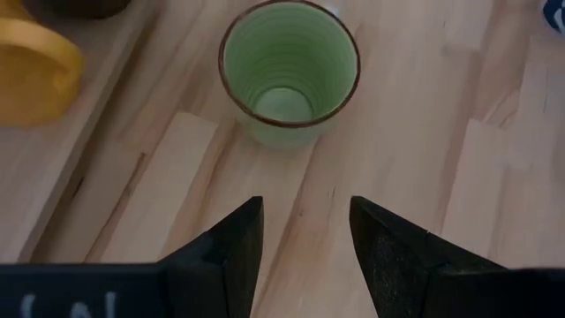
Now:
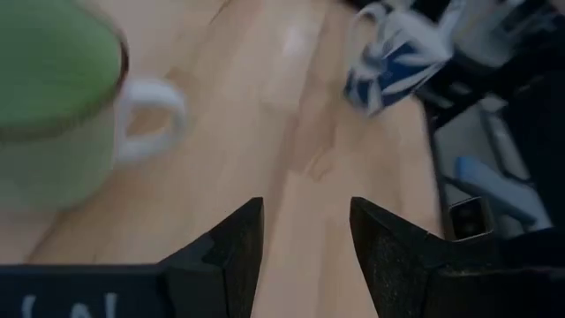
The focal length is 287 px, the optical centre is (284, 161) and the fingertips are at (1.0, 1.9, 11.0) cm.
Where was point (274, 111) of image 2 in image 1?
[455, 55]
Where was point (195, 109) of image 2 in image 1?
[374, 66]
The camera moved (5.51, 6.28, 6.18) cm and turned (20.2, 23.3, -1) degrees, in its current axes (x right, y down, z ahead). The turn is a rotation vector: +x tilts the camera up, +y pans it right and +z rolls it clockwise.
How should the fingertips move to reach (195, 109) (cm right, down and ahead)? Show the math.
Match in image 1: (374, 66)
Lens distortion: small
Corrected for the turn = (374, 66) rotated by (-20.2, -23.3, 1) degrees = (253, 174)
Shift in y = 174 - 109 = 65 px
Pixels from centre = 174 - 161 = 13 px
Depth = (focal length * move down - pixels from centre * move ahead) / shift = (287 * 6.28 - 13 * 6.18) / 65 = (1802.36 - 80.34) / 65 = 1722.02 / 65 = 26.5 cm
Right of the camera = (x - centre x) * depth / focal length = (195 - 284) * 26.5 / 287 = -8.2 cm
Down from the camera = (y - centre y) * depth / focal length = (109 - 161) * 26.5 / 287 = -4.8 cm
Offset = (right, down, depth) - fingertips = (-8.2, -4.8, 26.5) - (1.0, 1.9, 11.0) = (-9.2, -6.7, 15.5) cm
Is that point where the fingertips would close? no
